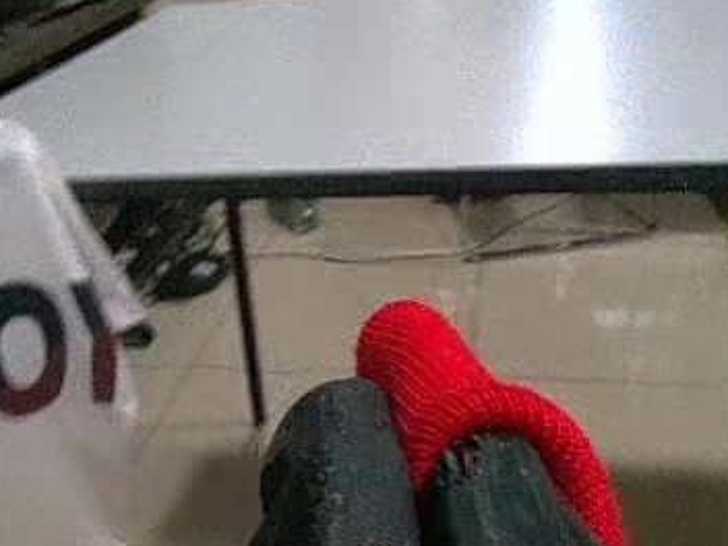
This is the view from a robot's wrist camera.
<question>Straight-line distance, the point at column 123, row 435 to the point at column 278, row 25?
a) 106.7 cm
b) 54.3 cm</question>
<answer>b</answer>
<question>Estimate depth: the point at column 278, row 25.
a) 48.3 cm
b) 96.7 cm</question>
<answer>b</answer>
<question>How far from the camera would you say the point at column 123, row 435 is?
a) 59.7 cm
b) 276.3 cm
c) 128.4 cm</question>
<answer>a</answer>
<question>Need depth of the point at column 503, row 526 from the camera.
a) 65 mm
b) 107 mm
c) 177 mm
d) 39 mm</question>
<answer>a</answer>
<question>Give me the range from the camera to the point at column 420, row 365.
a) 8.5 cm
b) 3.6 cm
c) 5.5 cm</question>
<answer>a</answer>
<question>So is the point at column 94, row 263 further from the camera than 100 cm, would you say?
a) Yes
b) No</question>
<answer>b</answer>
